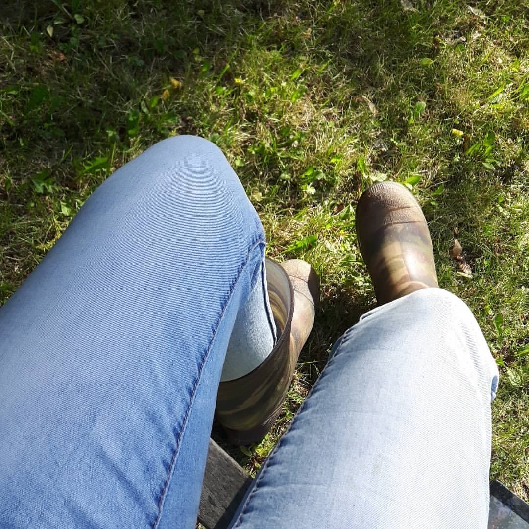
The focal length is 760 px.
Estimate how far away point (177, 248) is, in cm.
81.1
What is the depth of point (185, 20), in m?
1.394
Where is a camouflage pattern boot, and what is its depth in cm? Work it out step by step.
Position in the image: (278, 368)
Endpoints: (237, 443), (307, 263)
Size in the image = √((307 - 237)² + (443 - 263)²) = 193 px
True size ≈ 28.0 cm
Distance from the camera = focal length × true size / size in the image = 760 × 28.0 / 193 = 110.3 cm
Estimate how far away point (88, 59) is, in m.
1.351
